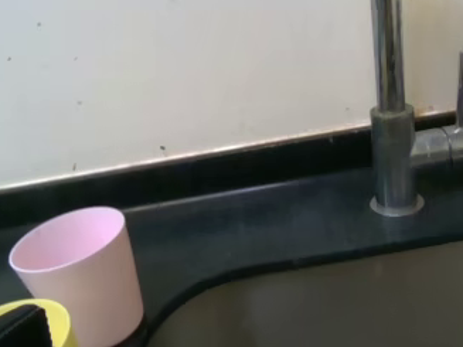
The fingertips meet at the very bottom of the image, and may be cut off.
The Euclidean distance from the gripper fingertips to the tap @ (388, 61) is 332 millimetres.
